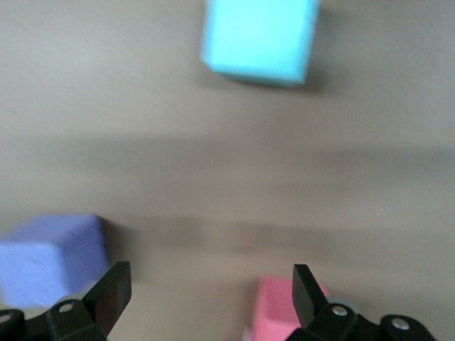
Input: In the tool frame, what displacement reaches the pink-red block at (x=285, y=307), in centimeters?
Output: right: 5.6 cm, down: 5.4 cm, forward: 5.8 cm
